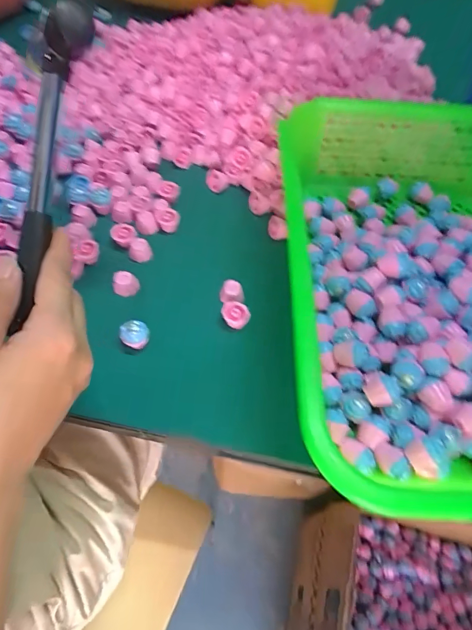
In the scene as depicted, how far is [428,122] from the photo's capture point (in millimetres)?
390

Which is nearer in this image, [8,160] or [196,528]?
[8,160]

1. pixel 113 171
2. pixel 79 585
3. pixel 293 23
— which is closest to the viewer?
pixel 79 585

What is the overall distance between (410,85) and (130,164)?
383mm

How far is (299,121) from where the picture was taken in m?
0.39

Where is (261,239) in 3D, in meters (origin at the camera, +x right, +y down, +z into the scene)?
(0.025, -0.074, 0.382)

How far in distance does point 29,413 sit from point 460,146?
456 mm

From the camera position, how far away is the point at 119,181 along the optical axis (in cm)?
38.9

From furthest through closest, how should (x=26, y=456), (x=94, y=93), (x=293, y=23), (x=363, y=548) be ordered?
(x=363, y=548) → (x=293, y=23) → (x=94, y=93) → (x=26, y=456)

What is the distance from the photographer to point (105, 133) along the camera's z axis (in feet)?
1.41

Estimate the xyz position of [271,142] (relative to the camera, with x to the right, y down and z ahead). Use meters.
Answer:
(0.038, -0.182, 0.412)

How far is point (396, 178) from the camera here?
1.386 feet

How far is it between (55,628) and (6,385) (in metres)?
0.26

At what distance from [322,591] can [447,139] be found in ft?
2.18

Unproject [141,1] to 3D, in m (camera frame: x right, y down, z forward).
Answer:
(-0.150, -0.495, 0.616)

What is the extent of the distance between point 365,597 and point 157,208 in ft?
2.07

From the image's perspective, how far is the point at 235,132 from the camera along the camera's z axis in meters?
0.42

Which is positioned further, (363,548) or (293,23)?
(363,548)

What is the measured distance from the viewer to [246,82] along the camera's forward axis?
17.39 inches

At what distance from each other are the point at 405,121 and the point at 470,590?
2.277 ft

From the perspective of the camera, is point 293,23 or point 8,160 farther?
point 293,23

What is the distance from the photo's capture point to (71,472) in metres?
0.36

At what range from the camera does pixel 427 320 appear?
29.9 cm
